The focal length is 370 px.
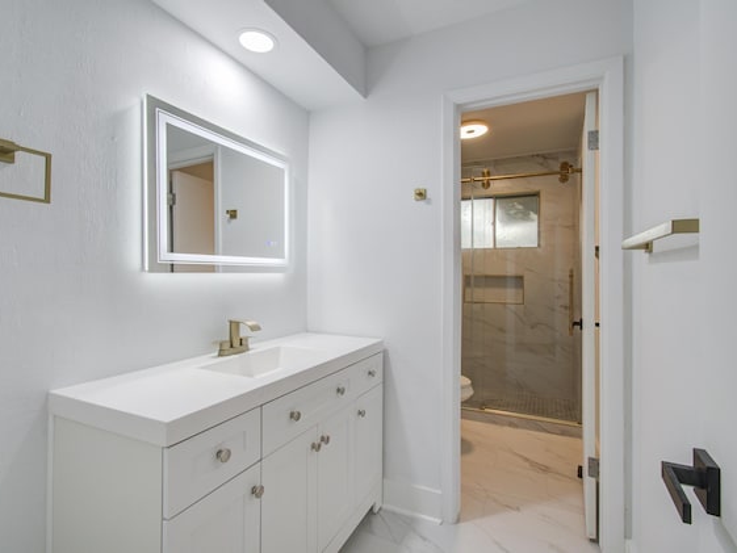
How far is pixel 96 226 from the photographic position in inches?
47.0

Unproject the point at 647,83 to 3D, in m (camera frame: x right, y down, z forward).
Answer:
(1.02, -0.71, 1.34)

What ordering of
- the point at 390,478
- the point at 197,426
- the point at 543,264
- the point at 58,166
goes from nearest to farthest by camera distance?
the point at 197,426 < the point at 58,166 < the point at 390,478 < the point at 543,264

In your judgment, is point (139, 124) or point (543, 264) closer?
point (139, 124)

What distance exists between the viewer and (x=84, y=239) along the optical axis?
1.16 metres

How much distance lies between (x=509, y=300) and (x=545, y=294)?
33 centimetres

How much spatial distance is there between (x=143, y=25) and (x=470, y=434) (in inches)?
124

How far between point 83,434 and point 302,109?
186 centimetres

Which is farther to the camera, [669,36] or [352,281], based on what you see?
[352,281]

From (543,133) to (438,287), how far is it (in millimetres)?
2052

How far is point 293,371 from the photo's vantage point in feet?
4.27

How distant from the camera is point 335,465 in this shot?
4.98 ft

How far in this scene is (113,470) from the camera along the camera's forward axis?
948mm

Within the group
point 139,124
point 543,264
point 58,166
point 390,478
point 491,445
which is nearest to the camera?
point 58,166

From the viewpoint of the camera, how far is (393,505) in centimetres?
195

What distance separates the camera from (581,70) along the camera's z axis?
1.59 metres

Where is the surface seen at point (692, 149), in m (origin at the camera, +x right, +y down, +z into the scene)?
(0.82, -0.32, 0.93)

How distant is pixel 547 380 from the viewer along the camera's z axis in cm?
350

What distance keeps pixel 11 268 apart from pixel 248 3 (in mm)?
1150

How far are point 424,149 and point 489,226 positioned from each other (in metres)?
2.00

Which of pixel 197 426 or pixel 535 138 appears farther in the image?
pixel 535 138

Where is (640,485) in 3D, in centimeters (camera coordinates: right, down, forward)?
(106, 81, 143)

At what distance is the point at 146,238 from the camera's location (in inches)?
51.8
